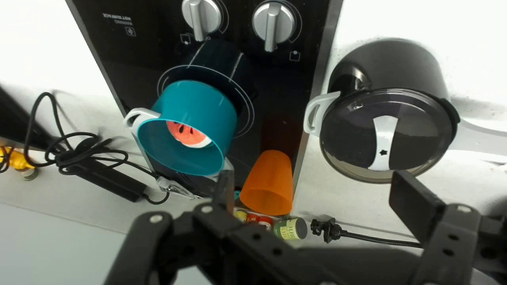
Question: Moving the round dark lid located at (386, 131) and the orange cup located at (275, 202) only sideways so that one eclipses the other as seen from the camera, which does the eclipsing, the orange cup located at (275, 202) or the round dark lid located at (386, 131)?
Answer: the round dark lid

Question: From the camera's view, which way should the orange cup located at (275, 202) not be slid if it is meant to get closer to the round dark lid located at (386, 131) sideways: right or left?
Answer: left

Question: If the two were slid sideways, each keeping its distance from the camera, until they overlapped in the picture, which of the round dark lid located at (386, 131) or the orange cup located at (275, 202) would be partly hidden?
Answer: the orange cup

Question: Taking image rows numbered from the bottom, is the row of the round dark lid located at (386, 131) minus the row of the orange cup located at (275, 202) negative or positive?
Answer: positive

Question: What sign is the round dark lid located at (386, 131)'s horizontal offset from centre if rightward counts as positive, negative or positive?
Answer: positive

